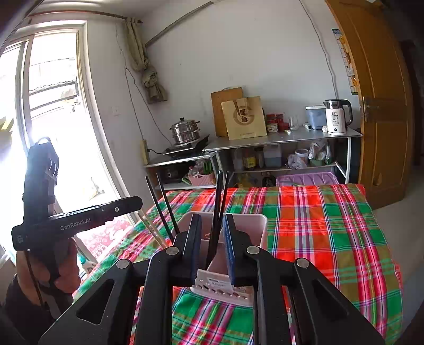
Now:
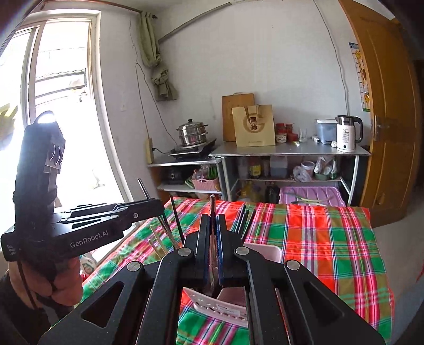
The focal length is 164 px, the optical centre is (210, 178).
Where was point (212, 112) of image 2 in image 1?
[202, 109]
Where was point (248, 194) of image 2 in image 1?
[244, 185]
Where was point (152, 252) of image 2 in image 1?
[150, 241]
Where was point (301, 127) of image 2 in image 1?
[291, 115]
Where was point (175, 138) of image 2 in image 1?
[168, 137]
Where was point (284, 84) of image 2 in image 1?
[271, 75]
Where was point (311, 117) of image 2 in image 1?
[300, 104]
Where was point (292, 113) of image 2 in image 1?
[281, 103]
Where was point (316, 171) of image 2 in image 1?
[310, 157]
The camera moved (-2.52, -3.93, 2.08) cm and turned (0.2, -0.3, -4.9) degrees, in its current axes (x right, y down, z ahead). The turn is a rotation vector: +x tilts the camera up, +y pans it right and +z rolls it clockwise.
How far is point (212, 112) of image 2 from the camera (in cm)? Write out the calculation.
Same point in image 1: (202, 109)
Lens distortion: too large to triangulate
Estimated depth ≈ 152.0 cm
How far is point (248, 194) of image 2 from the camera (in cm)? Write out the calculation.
Same point in image 1: (244, 185)
Lens distortion: small
Without the rotation = (244, 185) rotated by (-0.2, 0.3, 4.9) degrees = (244, 189)
Shift in y = 189 - 194 = -5 px, too small to triangulate
Estimated depth ≈ 147.4 cm
